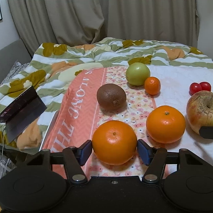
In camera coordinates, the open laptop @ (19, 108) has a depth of 56.2 centimetres.
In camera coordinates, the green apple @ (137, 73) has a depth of 24.3 centimetres.
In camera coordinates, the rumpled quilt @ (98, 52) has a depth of 83.9 centimetres.
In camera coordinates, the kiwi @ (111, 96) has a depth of 20.3 centimetres.
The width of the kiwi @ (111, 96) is 5.2 centimetres.
